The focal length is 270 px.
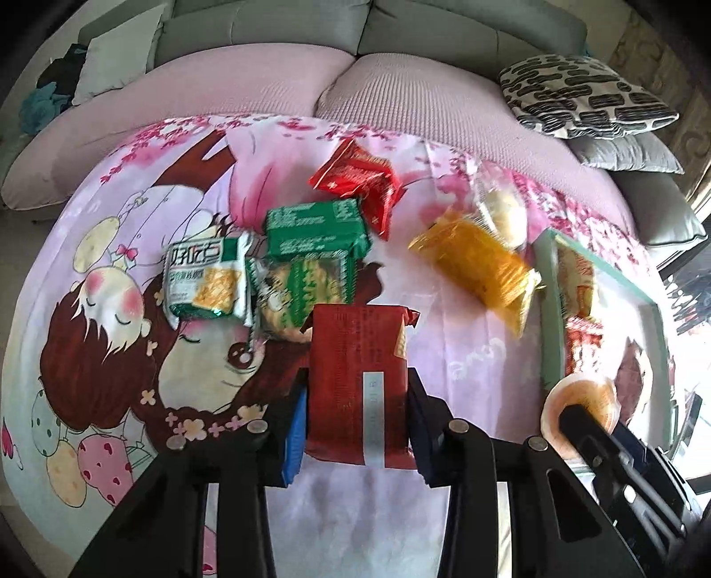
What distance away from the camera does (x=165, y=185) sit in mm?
208

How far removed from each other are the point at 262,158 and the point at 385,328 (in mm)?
232

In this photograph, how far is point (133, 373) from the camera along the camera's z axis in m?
0.15

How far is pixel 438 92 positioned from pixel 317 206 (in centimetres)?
41.5

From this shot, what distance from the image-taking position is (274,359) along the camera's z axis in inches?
6.75

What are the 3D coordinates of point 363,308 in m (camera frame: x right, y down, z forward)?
(0.004, 0.001, 0.118)

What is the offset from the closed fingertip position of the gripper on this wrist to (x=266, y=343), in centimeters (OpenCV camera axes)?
(-5.9, -1.0, 4.4)

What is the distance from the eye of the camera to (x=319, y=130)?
27.7 cm

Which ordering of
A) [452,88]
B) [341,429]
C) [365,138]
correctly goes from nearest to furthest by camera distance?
[341,429], [365,138], [452,88]

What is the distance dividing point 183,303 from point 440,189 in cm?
25.7

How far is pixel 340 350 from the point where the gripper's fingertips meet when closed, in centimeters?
2.6

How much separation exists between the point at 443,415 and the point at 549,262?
0.21 metres

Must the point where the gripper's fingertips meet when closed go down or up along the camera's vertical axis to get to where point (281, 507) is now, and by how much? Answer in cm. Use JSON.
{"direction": "down", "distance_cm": 9.2}

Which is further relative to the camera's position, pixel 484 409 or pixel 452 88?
pixel 452 88

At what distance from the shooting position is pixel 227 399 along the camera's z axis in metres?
0.16

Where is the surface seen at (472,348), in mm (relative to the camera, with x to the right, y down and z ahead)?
(88, 32, 190)

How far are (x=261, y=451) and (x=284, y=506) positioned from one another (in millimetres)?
105

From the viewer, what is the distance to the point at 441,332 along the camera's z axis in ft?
0.63

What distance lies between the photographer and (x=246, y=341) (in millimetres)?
173

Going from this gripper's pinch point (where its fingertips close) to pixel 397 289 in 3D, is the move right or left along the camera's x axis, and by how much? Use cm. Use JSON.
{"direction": "right", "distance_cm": 3.2}

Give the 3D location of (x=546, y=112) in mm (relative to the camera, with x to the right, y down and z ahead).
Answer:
(382, -385, 334)

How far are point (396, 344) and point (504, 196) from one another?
194 mm

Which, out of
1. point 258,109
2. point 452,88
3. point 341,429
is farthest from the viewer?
point 452,88

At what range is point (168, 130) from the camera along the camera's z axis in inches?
10.02

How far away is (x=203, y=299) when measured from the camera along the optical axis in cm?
15.8

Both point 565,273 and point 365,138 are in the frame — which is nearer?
point 565,273

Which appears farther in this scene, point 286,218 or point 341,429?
point 286,218
